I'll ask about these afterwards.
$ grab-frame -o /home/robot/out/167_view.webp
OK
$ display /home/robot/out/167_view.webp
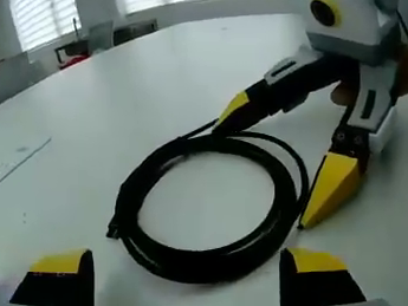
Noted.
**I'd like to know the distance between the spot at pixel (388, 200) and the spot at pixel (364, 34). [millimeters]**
114 mm

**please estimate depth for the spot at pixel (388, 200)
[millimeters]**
138 mm

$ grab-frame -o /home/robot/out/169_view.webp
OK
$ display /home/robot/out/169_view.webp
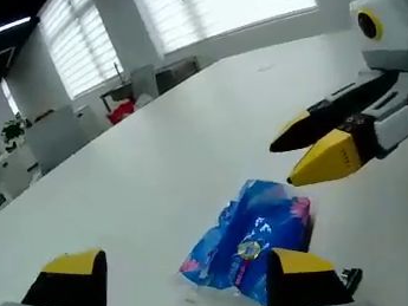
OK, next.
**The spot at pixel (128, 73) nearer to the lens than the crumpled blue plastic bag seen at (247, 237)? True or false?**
false

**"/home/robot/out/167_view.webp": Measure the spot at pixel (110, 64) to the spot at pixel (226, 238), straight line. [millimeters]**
720 mm

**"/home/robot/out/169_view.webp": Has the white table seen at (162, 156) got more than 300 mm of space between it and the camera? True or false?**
true

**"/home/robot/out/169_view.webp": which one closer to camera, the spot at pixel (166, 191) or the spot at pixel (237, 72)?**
the spot at pixel (166, 191)

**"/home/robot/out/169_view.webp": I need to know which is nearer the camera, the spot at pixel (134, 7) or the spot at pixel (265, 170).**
the spot at pixel (265, 170)

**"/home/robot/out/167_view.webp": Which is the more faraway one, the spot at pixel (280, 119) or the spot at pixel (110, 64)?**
the spot at pixel (110, 64)

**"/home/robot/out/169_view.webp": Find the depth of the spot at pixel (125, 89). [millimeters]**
2546 mm

